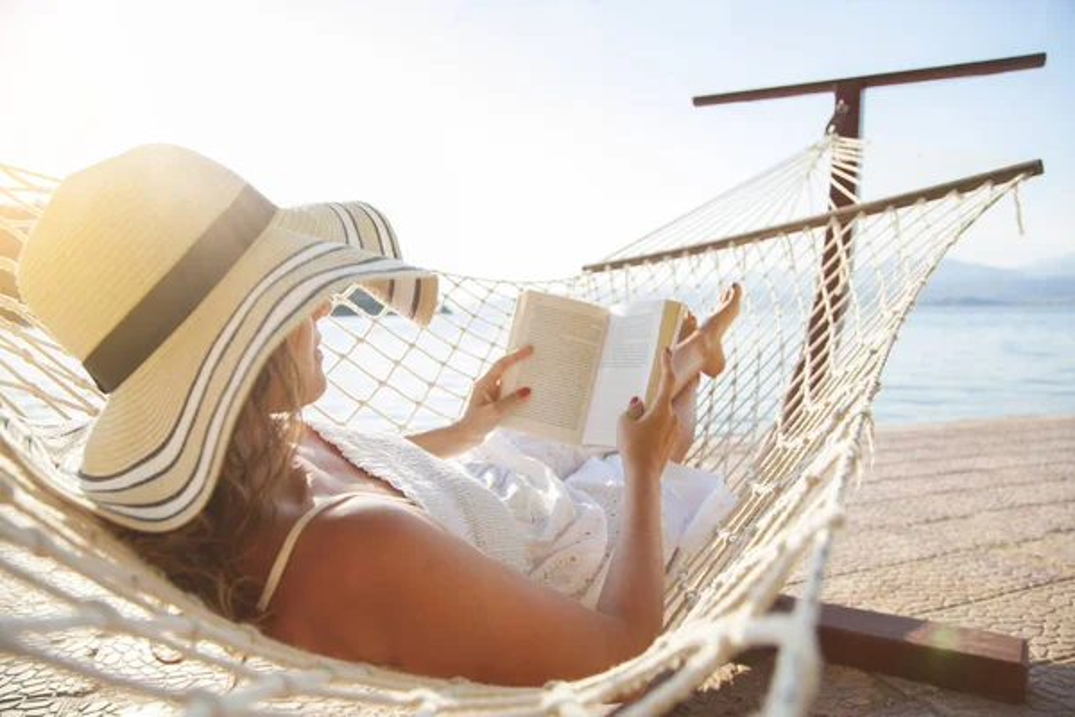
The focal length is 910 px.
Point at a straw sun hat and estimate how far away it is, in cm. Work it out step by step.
Position in the image: (187, 310)
Edges: (76, 497), (273, 207)
Apparent span = √((273 − 76)² + (497 − 207)²) = 351 px
Real span ≈ 36.9 cm
Depth = focal length × real span ÷ apparent span = 910 × 36.9 ÷ 351 = 95.7 cm
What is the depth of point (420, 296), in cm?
137.3
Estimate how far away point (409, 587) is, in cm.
97.0
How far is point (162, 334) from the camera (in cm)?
95.7
